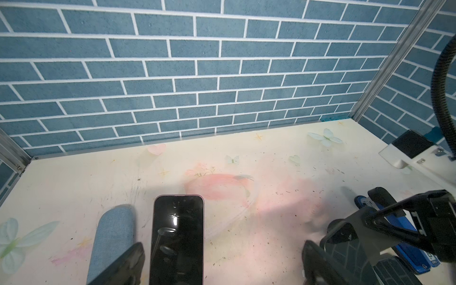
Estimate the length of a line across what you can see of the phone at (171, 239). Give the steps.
True span ≈ 7.0 cm
Opposite edges: (151, 239), (203, 240)
Span in the image = √((203 − 151)² + (240 − 239)²) = 52 px
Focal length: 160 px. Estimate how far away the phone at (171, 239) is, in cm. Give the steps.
Distance = focal length × true span ÷ span in the image = 160 × 7.0 ÷ 52 = 21.5 cm
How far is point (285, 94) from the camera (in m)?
0.552
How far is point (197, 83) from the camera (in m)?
0.447
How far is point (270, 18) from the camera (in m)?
0.389
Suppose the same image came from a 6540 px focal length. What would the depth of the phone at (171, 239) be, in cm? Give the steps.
Distance = focal length × true span ÷ span in the image = 6540 × 7.0 ÷ 52 = 880.4 cm
